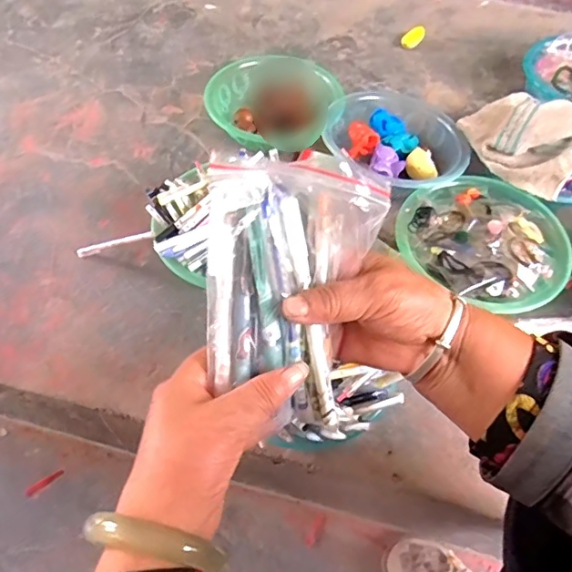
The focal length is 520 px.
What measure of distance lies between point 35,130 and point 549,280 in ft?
2.941

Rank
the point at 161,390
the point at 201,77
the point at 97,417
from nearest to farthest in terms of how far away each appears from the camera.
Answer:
1. the point at 161,390
2. the point at 97,417
3. the point at 201,77

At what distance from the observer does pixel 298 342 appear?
313 millimetres

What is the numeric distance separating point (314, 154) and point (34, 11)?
30.79 inches

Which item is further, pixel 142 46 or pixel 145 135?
pixel 142 46

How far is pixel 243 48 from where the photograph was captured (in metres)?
1.111

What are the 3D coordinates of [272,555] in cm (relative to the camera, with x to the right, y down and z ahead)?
(-1.9, 38.6, 74.0)

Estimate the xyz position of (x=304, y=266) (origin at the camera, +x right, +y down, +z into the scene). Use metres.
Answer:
(0.011, -0.012, 0.306)

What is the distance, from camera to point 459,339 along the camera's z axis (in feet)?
1.026

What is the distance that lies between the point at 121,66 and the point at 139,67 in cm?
3.7

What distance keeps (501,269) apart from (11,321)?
2.189ft

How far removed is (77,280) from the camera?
0.760m

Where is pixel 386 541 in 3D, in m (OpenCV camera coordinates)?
(0.147, 0.374, 0.753)

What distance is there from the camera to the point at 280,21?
119.8 centimetres

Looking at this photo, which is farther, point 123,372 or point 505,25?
point 505,25

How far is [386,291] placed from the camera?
0.294 meters

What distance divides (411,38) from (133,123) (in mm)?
624

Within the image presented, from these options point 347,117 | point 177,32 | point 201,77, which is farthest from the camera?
point 177,32

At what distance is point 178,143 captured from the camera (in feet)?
3.028

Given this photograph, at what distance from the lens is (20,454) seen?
0.756 metres

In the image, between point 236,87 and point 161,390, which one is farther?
point 236,87

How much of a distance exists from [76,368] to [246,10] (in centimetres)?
93.4

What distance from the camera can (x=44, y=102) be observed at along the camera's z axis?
3.266 feet
